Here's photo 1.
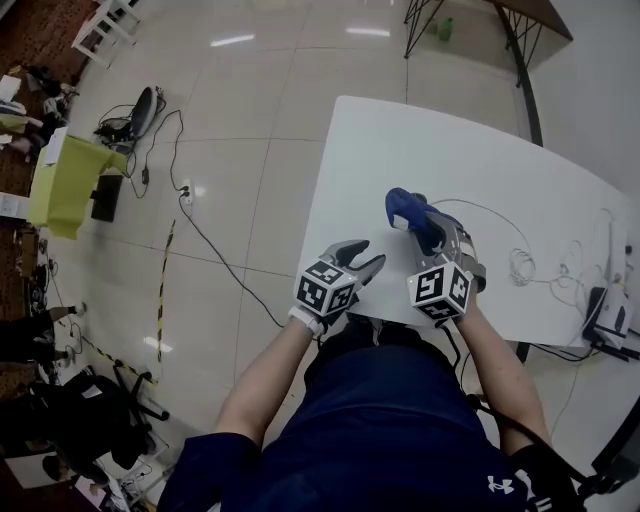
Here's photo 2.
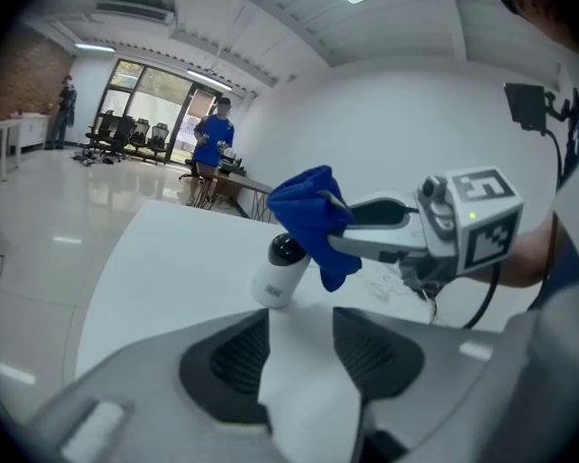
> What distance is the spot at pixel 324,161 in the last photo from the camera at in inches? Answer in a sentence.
Along the camera's viewing axis, the spot at pixel 324,161 in the last photo is 56.3 inches out.
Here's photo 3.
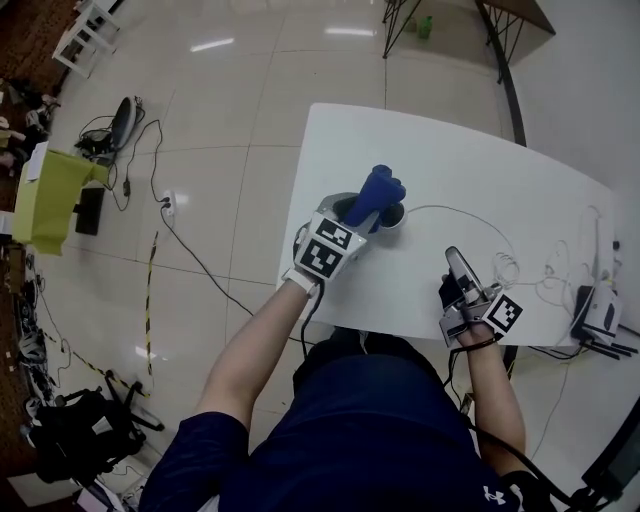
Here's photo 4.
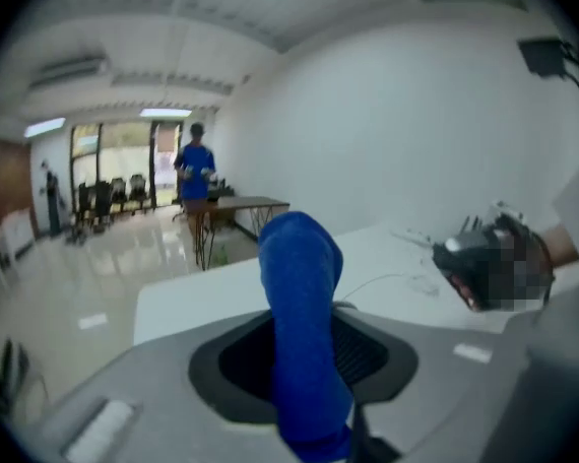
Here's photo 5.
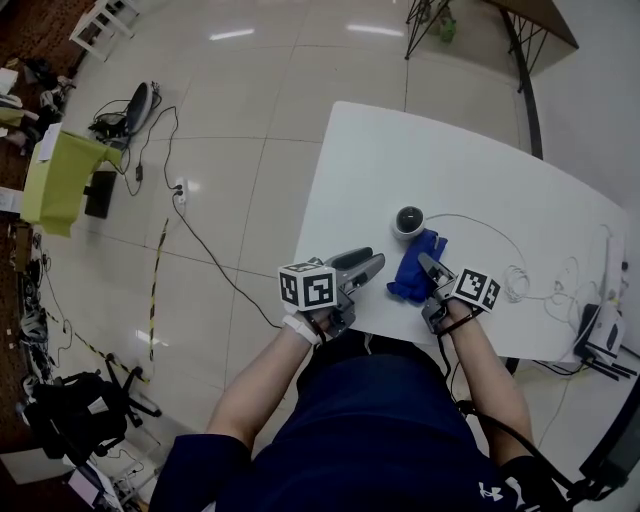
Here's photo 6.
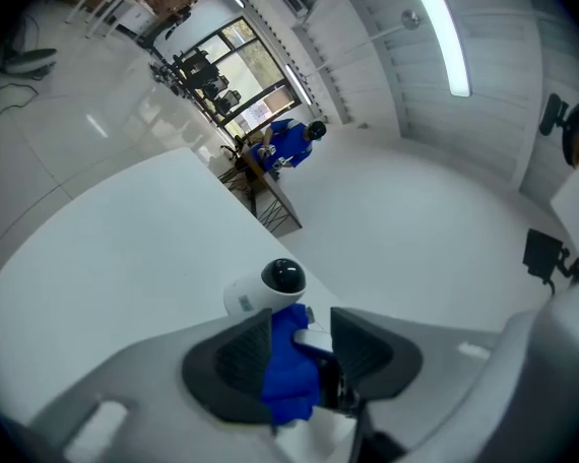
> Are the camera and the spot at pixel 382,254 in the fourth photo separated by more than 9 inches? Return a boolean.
true
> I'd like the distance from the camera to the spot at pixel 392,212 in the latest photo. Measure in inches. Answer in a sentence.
The spot at pixel 392,212 in the latest photo sits 47.7 inches from the camera.
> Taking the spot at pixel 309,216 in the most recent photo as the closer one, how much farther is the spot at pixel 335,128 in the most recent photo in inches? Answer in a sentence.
The spot at pixel 335,128 in the most recent photo is more remote from the camera than the spot at pixel 309,216 in the most recent photo by 60.0 inches.
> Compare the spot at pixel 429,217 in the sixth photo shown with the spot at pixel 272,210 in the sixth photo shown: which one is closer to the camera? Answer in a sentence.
The spot at pixel 429,217 in the sixth photo shown and the spot at pixel 272,210 in the sixth photo shown differ in depth, and the closer of them is the spot at pixel 429,217 in the sixth photo shown.
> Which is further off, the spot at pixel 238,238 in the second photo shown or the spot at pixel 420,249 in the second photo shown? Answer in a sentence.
For the spot at pixel 238,238 in the second photo shown versus the spot at pixel 420,249 in the second photo shown, the deeper object is the spot at pixel 238,238 in the second photo shown.
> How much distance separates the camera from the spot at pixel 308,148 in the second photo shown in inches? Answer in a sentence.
The camera is separated from the spot at pixel 308,148 in the second photo shown by 63.9 inches.
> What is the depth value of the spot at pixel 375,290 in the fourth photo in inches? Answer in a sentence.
The spot at pixel 375,290 in the fourth photo lies at roughly 12.9 inches from the camera.
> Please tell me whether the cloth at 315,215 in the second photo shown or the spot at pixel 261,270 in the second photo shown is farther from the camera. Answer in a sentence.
Of the cloth at 315,215 in the second photo shown and the spot at pixel 261,270 in the second photo shown, the one farther from the camera is the spot at pixel 261,270 in the second photo shown.
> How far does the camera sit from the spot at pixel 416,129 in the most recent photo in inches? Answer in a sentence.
Looking through the camera, the spot at pixel 416,129 in the most recent photo is about 60.5 inches away.
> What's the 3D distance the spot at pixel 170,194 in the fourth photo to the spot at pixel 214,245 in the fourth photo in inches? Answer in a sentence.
distance from the spot at pixel 170,194 in the fourth photo to the spot at pixel 214,245 in the fourth photo is roughly 124.5 inches
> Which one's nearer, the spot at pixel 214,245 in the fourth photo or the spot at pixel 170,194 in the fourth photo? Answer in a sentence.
Of the spot at pixel 170,194 in the fourth photo and the spot at pixel 214,245 in the fourth photo, the one nearer the lens is the spot at pixel 214,245 in the fourth photo.
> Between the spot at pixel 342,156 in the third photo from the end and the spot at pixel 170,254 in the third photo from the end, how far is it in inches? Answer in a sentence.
The straight-line distance between the spot at pixel 170,254 in the third photo from the end and the spot at pixel 342,156 in the third photo from the end is 92.9 inches.
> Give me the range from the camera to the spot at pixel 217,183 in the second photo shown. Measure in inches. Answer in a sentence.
Measured from the camera, the spot at pixel 217,183 in the second photo shown is 95.4 inches away.
